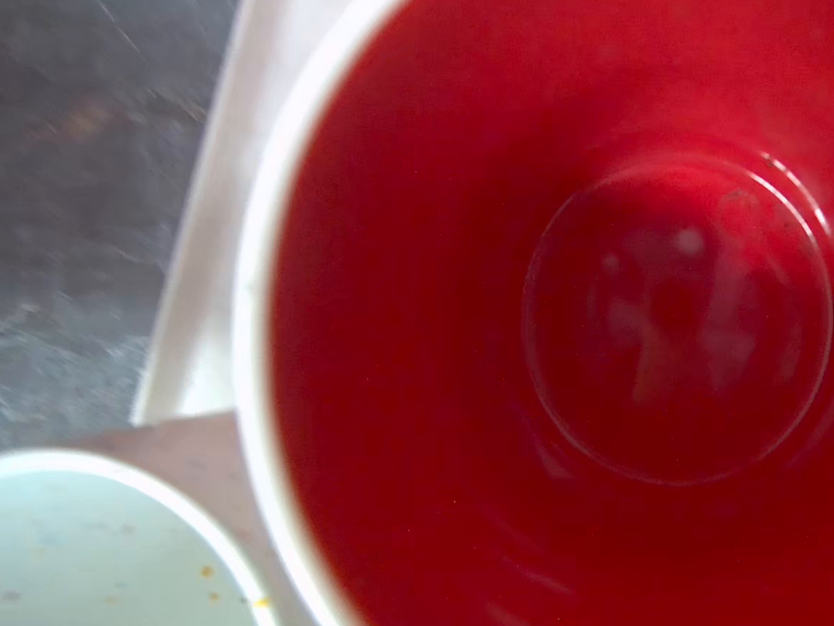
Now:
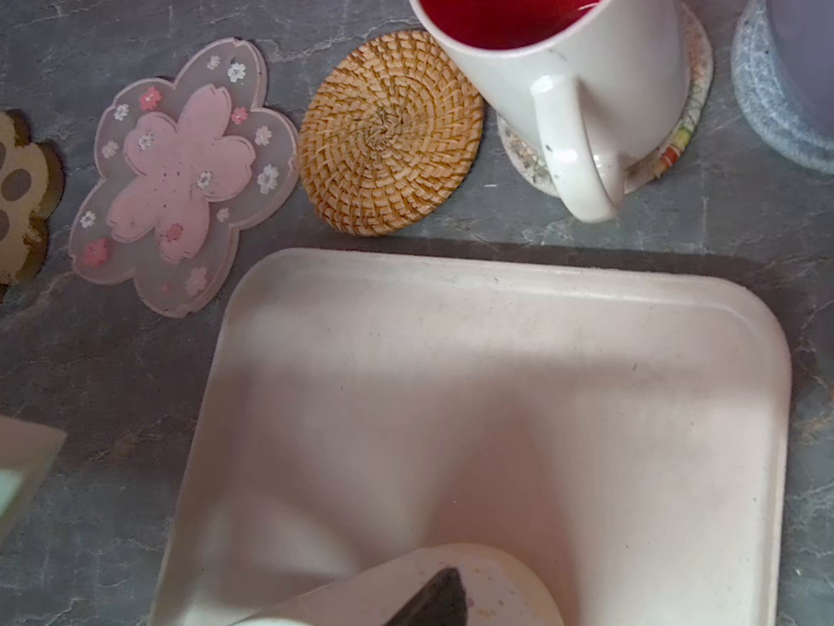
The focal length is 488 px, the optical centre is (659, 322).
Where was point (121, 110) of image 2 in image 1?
out of view
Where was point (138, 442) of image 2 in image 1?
[108, 119]
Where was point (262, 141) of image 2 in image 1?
out of view
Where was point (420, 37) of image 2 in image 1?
out of view
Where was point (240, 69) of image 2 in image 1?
out of view
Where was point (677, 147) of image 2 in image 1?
out of view
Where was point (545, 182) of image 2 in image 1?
out of view
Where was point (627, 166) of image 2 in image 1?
out of view
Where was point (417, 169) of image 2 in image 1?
out of view
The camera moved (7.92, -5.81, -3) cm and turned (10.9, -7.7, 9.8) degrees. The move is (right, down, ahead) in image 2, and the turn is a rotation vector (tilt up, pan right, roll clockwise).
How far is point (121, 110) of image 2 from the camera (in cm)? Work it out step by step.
Same point in image 1: out of view, so can't triangulate
Depth ≈ 29.5 cm
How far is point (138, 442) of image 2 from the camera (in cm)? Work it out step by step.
Same point in image 1: (108, 119)
Lens distortion: small, but non-square pixels can throw off triangulation
Depth ≈ 25.4 cm
